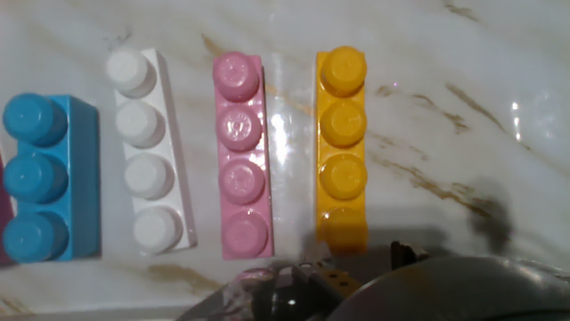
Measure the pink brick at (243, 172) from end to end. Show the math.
True size ≈ 12.2 cm
Edge pixels: (237, 53), (248, 258)
Apparent size = √((248 - 237)² + (258 - 53)²) = 205 px
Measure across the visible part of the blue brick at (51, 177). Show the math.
True size ≈ 9.4 cm
Edge pixels: (51, 95), (51, 259)
Apparent size = 259 - 95 = 164 px
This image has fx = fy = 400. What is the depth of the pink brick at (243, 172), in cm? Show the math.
Distance from the camera = focal length × true size / apparent size = 400 × 12.2 / 205 = 23.8 cm
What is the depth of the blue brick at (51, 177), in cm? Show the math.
Distance from the camera = focal length × true size / apparent size = 400 × 9.4 / 164 = 22.9 cm
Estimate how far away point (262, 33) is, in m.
0.280
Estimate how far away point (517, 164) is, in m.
0.277
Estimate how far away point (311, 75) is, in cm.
27.9
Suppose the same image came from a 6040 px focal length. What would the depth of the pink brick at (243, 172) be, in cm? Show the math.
Distance from the camera = focal length × true size / apparent size = 6040 × 12.2 / 205 = 359.5 cm
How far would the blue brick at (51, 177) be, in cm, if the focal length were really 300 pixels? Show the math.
Distance from the camera = focal length × true size / apparent size = 300 × 9.4 / 164 = 17.2 cm
